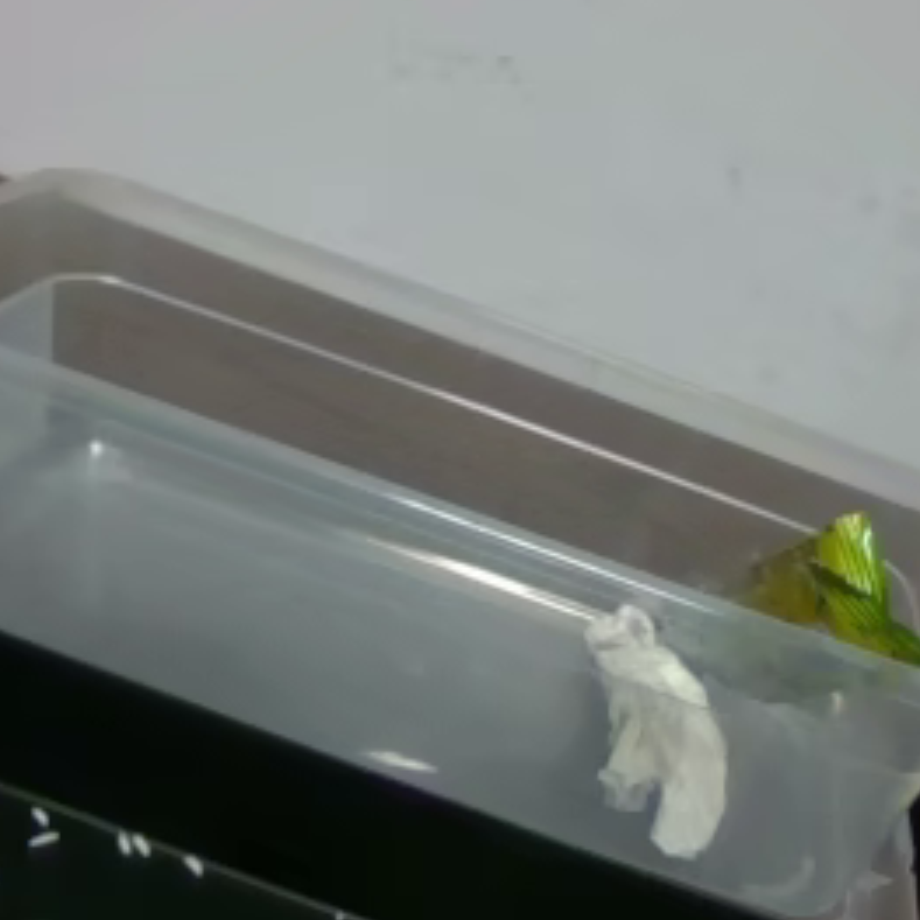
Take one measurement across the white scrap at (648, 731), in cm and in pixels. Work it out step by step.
Actual size: about 2.7 cm
Edge pixels: (609, 736), (714, 725)
Size in the image = sqrt((714 - 609)^2 + (736 - 725)^2) = 106 px
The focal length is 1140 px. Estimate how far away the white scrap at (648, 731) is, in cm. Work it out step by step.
Depth = focal length * actual size / size in the image = 1140 * 2.7 / 106 = 29.0 cm
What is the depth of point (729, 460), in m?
0.382
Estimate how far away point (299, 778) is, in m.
0.273
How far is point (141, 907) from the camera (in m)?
0.267
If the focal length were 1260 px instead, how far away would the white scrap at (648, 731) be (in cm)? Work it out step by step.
Depth = focal length * actual size / size in the image = 1260 * 2.7 / 106 = 32.1 cm
